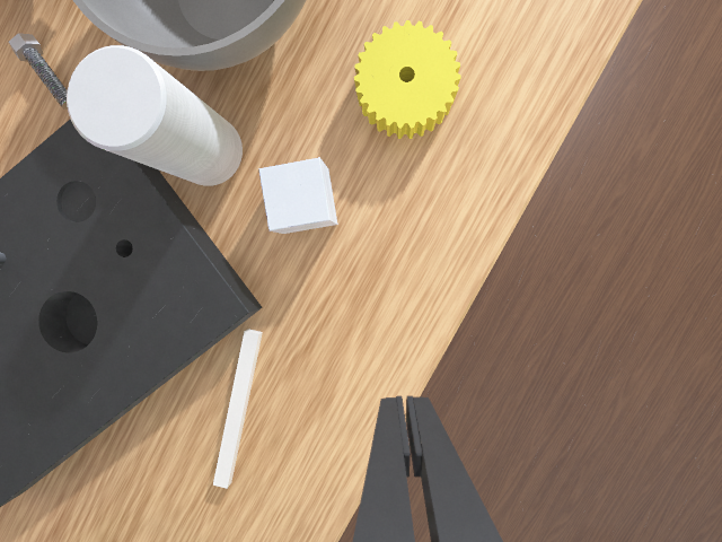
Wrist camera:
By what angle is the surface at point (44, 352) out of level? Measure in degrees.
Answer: 0
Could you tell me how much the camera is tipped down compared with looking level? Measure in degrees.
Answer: 85
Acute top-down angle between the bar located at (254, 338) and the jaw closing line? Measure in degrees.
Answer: 77
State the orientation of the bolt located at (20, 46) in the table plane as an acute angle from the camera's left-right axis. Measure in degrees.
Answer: 53
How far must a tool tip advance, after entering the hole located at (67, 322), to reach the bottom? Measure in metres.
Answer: 0.020
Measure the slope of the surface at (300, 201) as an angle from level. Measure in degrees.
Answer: 0
